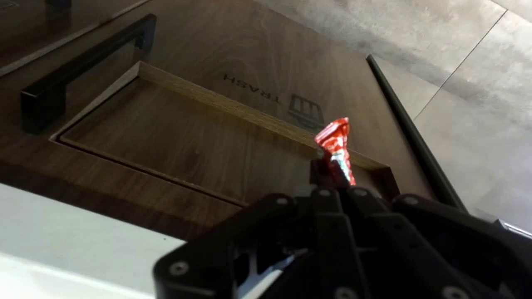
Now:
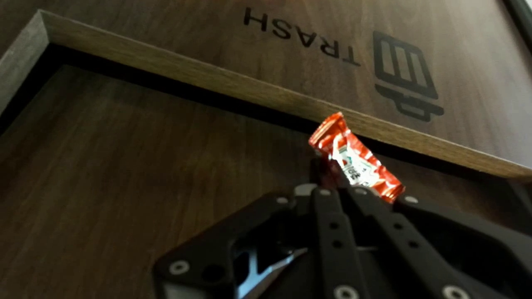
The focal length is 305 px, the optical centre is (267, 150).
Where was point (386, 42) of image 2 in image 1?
[298, 98]
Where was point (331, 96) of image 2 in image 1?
[262, 110]
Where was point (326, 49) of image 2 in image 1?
[264, 94]
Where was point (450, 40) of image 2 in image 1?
[340, 105]
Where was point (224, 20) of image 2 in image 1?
[214, 76]
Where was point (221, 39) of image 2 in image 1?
[212, 82]
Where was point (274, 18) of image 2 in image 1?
[238, 80]
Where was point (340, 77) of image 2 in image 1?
[269, 105]
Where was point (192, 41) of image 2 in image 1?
[198, 80]
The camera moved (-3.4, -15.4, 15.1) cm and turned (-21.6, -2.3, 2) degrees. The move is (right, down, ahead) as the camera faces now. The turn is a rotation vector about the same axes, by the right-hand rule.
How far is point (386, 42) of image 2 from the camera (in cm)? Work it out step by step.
Same point in image 1: (298, 98)
Lens distortion: small
Without the rotation = (298, 98) rotated by (21.6, 2.3, -2) degrees = (312, -38)
Shift in y = -38 - 42 = -80 px
Pixels from centre = -38 - 150 = -188 px
Depth = (focal length * move down - pixels from centre * move ahead) / shift = (305 * (-15.4) - (-188) * 15.1) / (-80) = (-4697 - (-2838.8)) / (-80) = -1858.2 / (-80) = 23.2 cm
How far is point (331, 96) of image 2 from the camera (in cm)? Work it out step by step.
Same point in image 1: (262, 110)
Lens distortion: small
Without the rotation = (262, 110) rotated by (21.6, 2.3, -2) degrees = (271, -20)
Shift in y = -20 - 96 = -116 px
Pixels from centre = -20 - 150 = -170 px
Depth = (focal length * move down - pixels from centre * move ahead) / shift = (305 * (-15.4) - (-170) * 15.1) / (-116) = (-4697 - (-2567)) / (-116) = -2130 / (-116) = 18.4 cm
